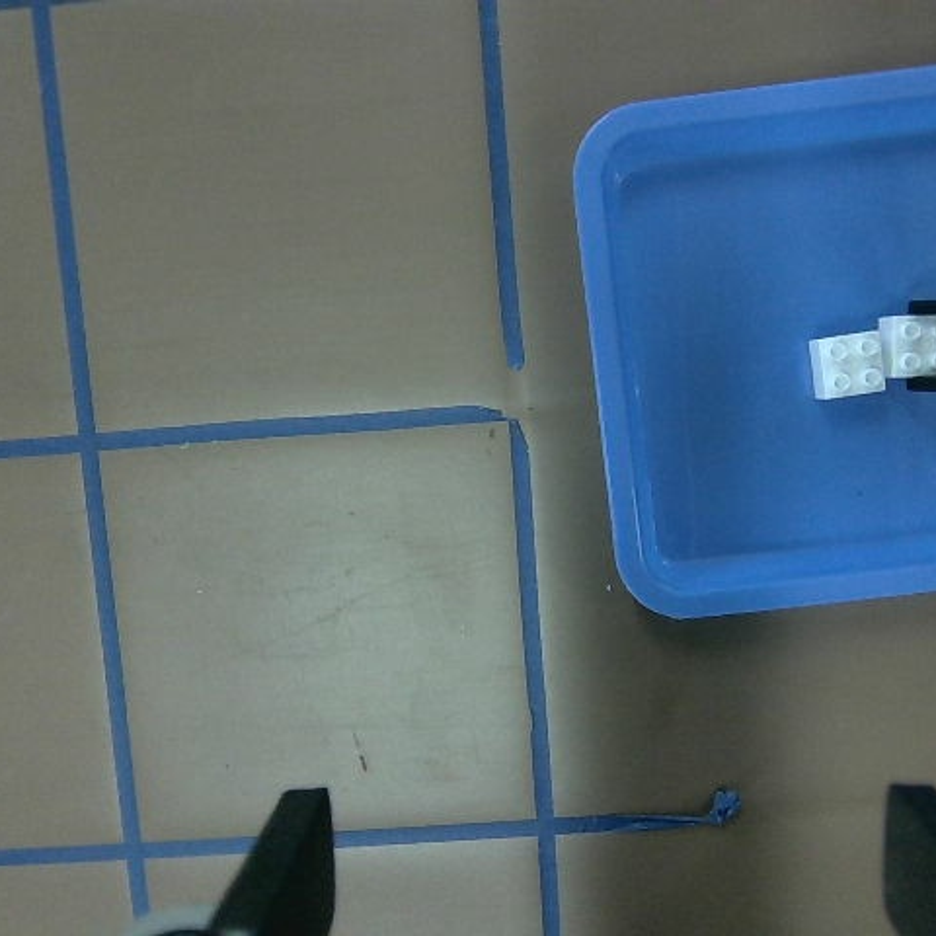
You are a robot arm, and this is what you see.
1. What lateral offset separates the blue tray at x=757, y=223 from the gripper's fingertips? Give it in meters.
Centering the tool tip on the blue tray at x=757, y=223 calls for a sideways translation of 0.100 m right.
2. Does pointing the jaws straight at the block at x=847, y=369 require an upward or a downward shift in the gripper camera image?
To line up on the block at x=847, y=369, the camera view shows the gripper should go up.
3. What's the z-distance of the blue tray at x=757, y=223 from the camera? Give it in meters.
The camera's distance to the blue tray at x=757, y=223 comes out to 0.487 m.
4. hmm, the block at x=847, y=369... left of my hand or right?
Horizontally, the block at x=847, y=369 is offset from the gripper to the right.
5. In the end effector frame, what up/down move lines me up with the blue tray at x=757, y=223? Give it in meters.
In the eye-in-hand camera, the up/down gap between the gripper's aim and the blue tray at x=757, y=223 is 0.153 m up.
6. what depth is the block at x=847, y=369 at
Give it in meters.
The block at x=847, y=369 lies at roughly 0.474 m from the camera.
